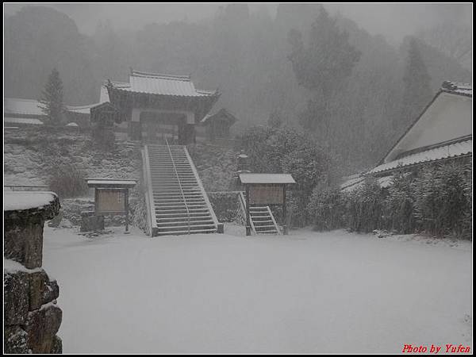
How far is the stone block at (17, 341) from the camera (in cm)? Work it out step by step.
Opposite edges: (4, 349), (31, 349)
Physical size ≈ 14.9 cm
Apparent size = 31 − 4 = 27 px
Focal length ≈ 320 px
Distance from the camera = focal length × physical size ÷ apparent size = 320 × 14.9 ÷ 27 = 176.6 cm
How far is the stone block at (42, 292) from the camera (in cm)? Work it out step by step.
Opposite edges: (35, 269), (35, 309)
Physical size ≈ 23.7 cm
Apparent size = 309 − 269 = 40 px
Distance from the camera = focal length × physical size ÷ apparent size = 320 × 23.7 ÷ 40 = 189.6 cm
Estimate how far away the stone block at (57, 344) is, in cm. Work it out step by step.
Opposite edges: (56, 335), (56, 353)
Physical size ≈ 11.9 cm
Apparent size = 353 − 335 = 18 px
Distance from the camera = focal length × physical size ÷ apparent size = 320 × 11.9 ÷ 18 = 211.6 cm
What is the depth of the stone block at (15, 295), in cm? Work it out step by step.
Opposite edges: (16, 271), (16, 324)
Physical size ≈ 29.4 cm
Apparent size = 324 − 271 = 53 px
Distance from the camera = focal length × physical size ÷ apparent size = 320 × 29.4 ÷ 53 = 177.5 cm
